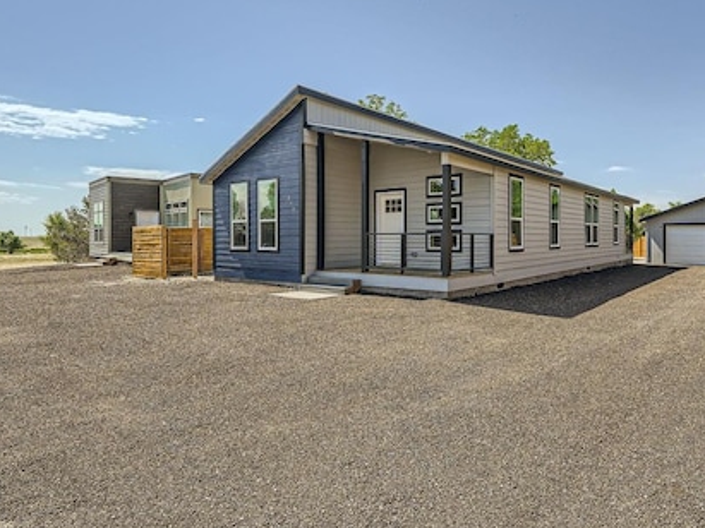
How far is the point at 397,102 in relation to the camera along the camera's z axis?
1453 inches

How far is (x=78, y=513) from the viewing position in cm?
293

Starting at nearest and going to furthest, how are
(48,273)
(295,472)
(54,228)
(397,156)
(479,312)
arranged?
(295,472) < (479,312) < (397,156) < (48,273) < (54,228)

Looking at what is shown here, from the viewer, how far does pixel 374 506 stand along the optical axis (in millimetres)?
2700

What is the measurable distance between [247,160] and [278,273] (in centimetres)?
352

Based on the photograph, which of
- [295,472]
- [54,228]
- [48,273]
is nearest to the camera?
[295,472]

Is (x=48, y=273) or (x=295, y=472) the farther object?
(x=48, y=273)

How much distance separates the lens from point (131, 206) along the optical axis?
2659cm

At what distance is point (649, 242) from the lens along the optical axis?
22449mm

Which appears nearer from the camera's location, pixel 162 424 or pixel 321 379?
pixel 162 424

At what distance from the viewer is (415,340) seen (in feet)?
22.0

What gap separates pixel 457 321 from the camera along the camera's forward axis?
26.0ft

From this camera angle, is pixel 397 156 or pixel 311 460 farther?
pixel 397 156

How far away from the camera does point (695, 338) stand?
19.7ft

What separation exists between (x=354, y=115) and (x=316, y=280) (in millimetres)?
4612

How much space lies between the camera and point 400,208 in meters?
13.7

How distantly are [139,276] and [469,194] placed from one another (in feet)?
36.2

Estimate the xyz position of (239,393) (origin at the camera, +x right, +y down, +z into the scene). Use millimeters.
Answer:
(-1016, 1201, 4868)

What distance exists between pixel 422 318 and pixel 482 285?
343 centimetres

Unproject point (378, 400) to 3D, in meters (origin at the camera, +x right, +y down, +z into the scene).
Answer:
(0.26, 1.21, 4.45)

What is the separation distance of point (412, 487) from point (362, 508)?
334 millimetres

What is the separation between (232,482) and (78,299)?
9.81 m

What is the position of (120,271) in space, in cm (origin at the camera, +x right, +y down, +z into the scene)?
(-830, 21, 1958)
